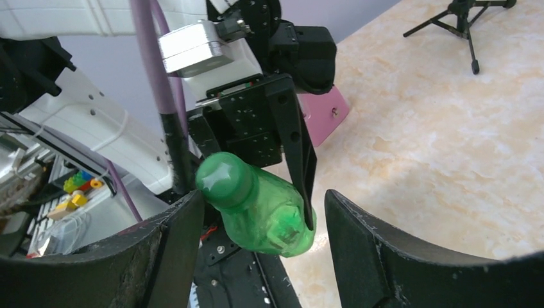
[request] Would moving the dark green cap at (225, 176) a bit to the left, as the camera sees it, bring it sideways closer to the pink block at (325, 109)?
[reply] No
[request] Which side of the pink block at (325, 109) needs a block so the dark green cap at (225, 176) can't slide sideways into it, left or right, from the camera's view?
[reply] Left
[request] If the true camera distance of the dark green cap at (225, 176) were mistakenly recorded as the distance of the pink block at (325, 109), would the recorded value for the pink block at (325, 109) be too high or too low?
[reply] Too low
